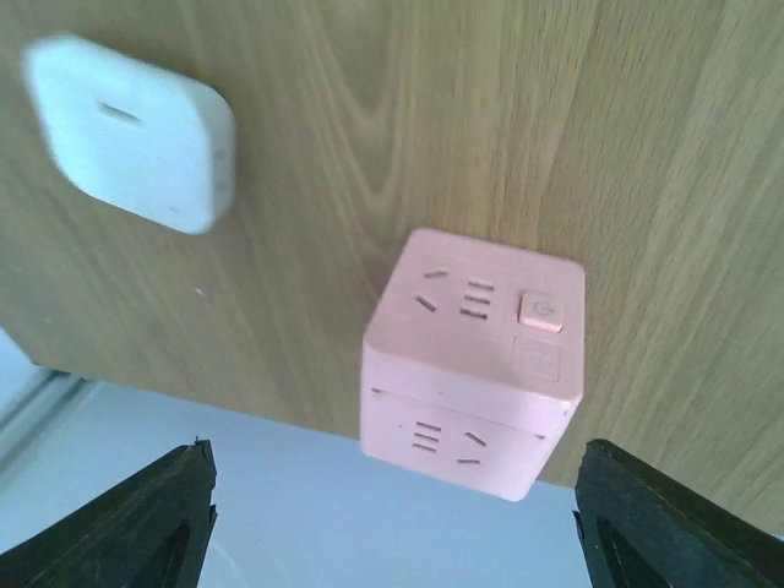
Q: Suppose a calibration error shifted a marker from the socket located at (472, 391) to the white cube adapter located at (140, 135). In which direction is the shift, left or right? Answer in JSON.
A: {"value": "left"}
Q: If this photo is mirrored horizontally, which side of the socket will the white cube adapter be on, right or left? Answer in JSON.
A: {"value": "right"}
